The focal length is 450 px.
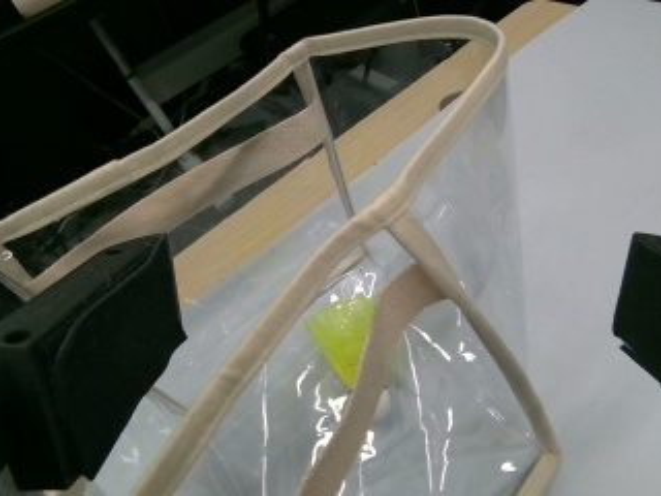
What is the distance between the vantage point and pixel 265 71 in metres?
0.24

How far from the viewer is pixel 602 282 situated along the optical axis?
320 mm

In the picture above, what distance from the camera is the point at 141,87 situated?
4.998 ft

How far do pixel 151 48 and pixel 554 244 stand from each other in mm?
1646

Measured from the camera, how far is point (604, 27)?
514mm

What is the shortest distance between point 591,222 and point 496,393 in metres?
0.17

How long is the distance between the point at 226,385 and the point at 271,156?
170 mm

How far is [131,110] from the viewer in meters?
1.73

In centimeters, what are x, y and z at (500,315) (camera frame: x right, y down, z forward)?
(12.7, 5.0, 32.4)

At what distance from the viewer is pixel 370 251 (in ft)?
1.33

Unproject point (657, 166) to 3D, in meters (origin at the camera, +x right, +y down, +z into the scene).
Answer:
(0.287, -0.072, 0.369)

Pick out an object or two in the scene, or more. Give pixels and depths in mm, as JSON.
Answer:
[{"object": "cream handle strap", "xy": [383, 339], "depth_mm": 173}, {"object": "yellow shuttlecock", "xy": [345, 335], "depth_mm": 317}]

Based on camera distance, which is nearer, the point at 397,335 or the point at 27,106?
the point at 397,335

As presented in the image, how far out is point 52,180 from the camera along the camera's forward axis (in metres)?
1.62

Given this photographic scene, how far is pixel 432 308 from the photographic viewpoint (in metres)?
0.35

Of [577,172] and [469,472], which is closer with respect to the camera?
[469,472]

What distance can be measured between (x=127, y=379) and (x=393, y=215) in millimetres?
104

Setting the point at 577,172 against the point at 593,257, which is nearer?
the point at 593,257
